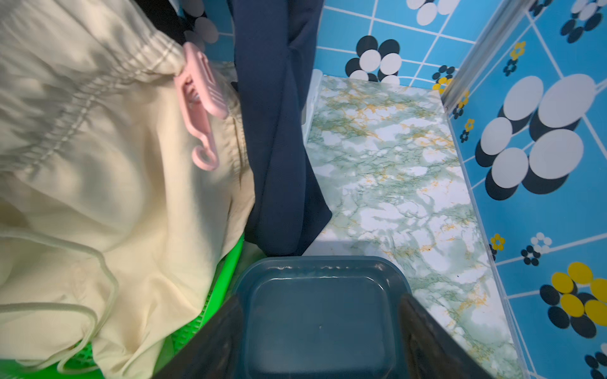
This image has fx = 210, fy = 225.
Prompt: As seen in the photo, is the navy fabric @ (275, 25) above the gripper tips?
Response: yes

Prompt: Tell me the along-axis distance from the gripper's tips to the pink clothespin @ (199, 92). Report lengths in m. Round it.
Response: 0.07 m

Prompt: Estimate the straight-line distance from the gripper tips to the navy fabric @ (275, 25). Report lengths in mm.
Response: 139 mm

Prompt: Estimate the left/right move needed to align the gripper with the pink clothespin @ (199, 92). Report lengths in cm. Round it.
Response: left by 7 cm

